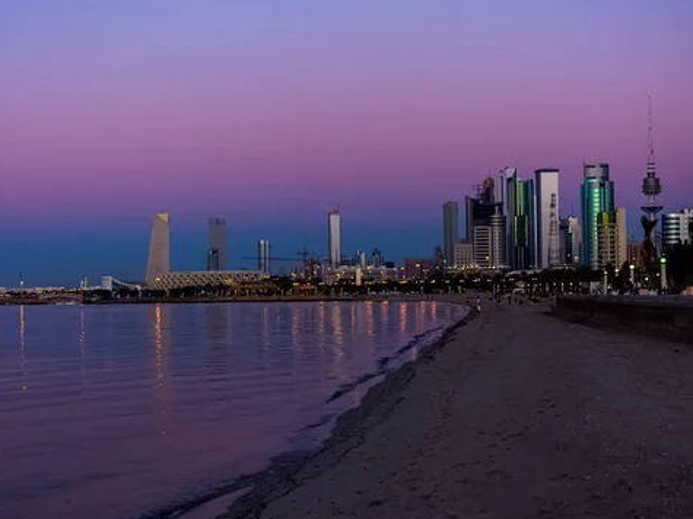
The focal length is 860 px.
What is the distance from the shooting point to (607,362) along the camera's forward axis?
22370mm

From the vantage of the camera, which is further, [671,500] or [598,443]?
[598,443]

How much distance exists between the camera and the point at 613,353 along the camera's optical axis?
2546 cm

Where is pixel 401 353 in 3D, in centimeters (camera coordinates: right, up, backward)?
(233, -395, -3606)

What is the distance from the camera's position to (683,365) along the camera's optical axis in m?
20.2

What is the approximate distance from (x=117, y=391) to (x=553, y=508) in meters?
17.4

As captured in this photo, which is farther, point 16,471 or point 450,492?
point 16,471

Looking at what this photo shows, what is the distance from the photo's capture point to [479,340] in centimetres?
3810

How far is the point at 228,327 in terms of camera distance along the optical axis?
236ft

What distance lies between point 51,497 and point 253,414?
7324 millimetres

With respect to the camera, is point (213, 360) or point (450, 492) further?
point (213, 360)

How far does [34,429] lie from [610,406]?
34.7ft

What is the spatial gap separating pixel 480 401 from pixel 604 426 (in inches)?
170

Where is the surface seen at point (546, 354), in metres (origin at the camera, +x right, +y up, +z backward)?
(6.27, -3.00, -26.82)

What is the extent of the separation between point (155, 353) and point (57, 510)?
29.4 meters

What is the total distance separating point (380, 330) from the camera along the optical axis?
60894mm

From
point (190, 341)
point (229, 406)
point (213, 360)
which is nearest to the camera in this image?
point (229, 406)

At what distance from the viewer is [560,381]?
18.5 m

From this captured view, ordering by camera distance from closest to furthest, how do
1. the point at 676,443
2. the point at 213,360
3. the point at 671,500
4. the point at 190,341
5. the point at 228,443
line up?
the point at 671,500
the point at 676,443
the point at 228,443
the point at 213,360
the point at 190,341

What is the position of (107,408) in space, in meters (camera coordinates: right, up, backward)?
(-5.33, -3.33, -19.36)

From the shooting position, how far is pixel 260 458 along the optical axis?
1308 cm

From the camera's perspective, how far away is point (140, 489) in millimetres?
11174

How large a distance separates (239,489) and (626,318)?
35.9 metres
